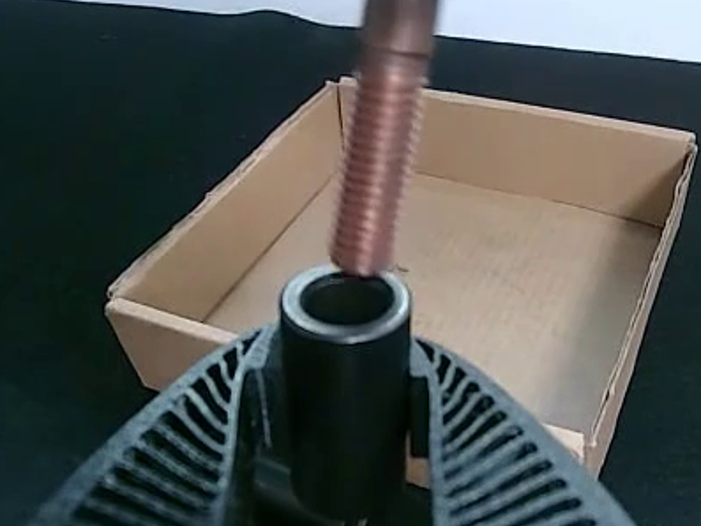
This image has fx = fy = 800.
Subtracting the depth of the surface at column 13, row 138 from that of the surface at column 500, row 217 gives -105 mm.
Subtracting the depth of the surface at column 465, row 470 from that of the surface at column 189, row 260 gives 190 mm.
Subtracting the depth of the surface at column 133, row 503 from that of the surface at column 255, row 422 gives 25 mm.
